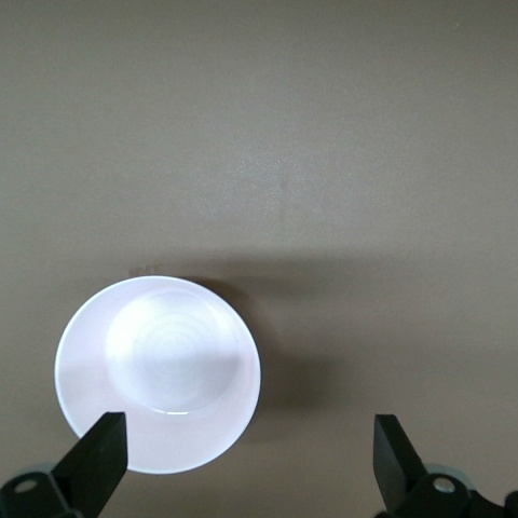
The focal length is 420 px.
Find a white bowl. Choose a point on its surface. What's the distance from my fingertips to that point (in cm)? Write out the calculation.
Where the fingertips would meet: at (252, 421), depth ≈ 16.4 cm
White bowl: at (157, 350), depth ≈ 28.7 cm
Forward = object depth - fingertip depth = 28.7 - 16.4 = 12.3 cm
Right of the fingertips ≈ -7.3 cm
Down from the fingertips ≈ -0.3 cm
Straight-line distance = sqrt(forward^2 + right^2 + down^2) = sqrt(12.3^2 + (-7.3)^2 + (-0.3)^2) = 14.3 cm
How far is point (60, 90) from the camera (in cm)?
27.1
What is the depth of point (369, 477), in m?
0.298
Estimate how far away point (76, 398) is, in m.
0.254
